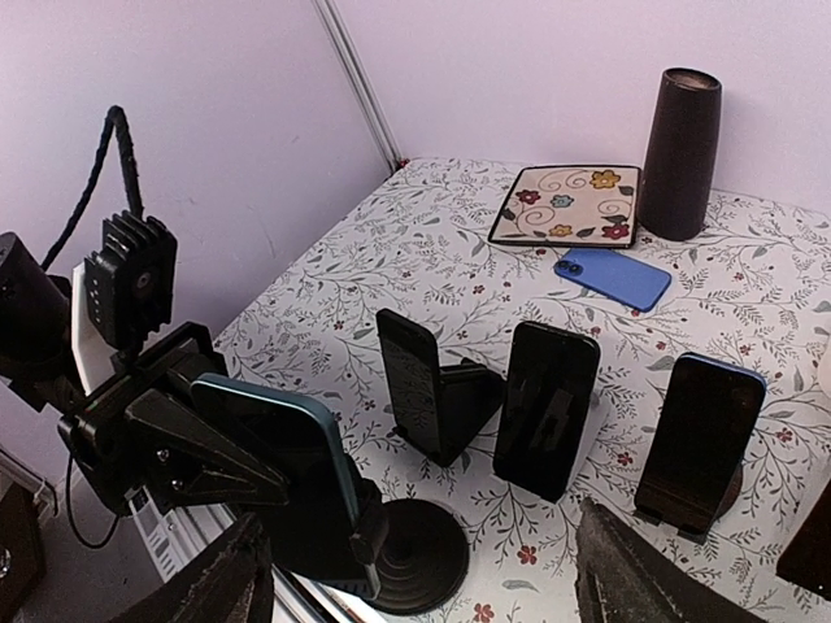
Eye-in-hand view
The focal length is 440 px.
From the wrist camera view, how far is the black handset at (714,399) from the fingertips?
25.6 centimetres

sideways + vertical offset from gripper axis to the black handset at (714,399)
20.2 centimetres right, then 7.5 centimetres down

